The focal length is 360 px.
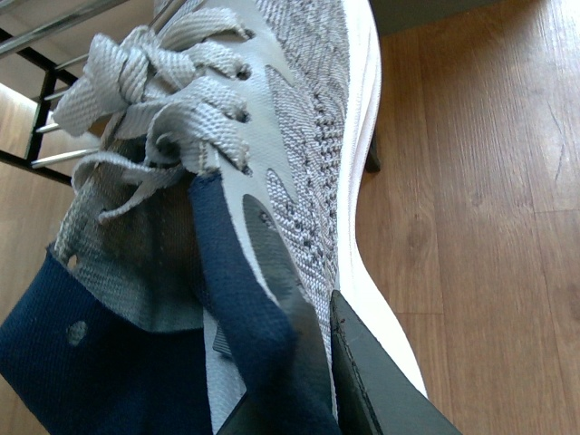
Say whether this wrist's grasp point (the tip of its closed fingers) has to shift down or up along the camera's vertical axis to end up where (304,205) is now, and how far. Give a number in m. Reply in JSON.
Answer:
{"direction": "up", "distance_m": 0.027}

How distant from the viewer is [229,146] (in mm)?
70

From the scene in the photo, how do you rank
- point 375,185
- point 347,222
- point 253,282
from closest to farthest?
point 253,282 < point 347,222 < point 375,185

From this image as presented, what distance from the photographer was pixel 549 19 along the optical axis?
511 millimetres

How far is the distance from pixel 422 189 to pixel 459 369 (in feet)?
0.797

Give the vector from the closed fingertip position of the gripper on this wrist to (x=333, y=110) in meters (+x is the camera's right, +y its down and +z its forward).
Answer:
(0.007, -0.060, 0.021)

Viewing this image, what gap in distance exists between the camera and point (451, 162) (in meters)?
0.515

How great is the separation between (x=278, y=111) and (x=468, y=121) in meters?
0.514

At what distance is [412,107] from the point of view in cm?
56.2

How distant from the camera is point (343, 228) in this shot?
0.384ft

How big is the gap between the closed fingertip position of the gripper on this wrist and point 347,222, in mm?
32

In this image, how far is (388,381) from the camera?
6.7 cm

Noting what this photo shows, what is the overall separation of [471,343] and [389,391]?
0.452 metres

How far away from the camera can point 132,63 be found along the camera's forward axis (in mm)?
81

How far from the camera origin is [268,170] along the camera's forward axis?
0.080 meters

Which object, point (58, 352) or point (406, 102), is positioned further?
point (406, 102)

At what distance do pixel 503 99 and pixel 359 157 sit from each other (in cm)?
47.9

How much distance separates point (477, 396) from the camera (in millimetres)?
430

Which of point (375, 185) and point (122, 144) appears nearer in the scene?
point (122, 144)

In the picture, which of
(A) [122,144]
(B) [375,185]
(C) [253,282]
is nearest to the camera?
(C) [253,282]

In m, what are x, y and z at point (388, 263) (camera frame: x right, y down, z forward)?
(0.140, 0.059, 0.515)

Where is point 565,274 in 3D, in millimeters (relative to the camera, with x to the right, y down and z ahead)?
(327, 62, 424)

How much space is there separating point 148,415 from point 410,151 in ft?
1.719

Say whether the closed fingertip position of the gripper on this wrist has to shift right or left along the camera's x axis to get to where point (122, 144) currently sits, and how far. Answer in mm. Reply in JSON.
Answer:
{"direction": "left", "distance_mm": 47}

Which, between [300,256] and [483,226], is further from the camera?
[483,226]

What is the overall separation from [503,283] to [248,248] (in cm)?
47.8

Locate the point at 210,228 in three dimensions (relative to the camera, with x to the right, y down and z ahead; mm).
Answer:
(-14, 1, 65)
